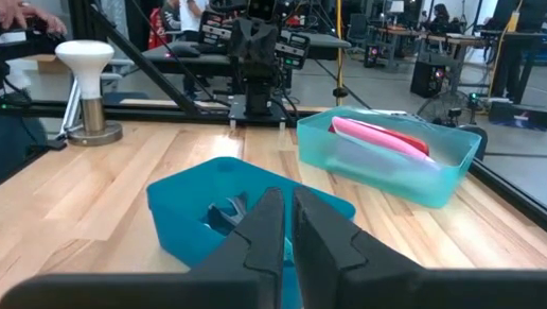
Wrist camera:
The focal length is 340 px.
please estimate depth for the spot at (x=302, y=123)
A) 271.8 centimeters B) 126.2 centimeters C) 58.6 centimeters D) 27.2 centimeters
C
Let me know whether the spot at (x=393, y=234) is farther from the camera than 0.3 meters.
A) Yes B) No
A
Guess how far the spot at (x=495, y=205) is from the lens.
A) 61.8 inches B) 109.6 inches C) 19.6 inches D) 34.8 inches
C
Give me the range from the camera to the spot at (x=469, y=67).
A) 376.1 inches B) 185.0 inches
B
